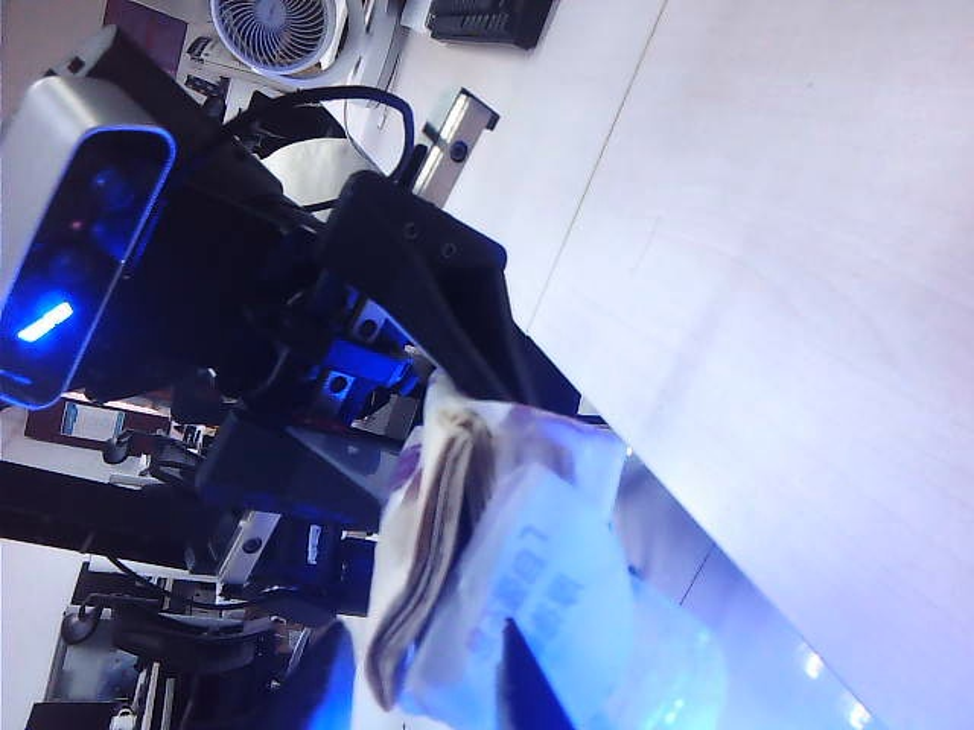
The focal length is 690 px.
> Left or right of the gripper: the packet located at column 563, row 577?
Right, judging by the image.
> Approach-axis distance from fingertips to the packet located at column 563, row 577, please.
12mm more.
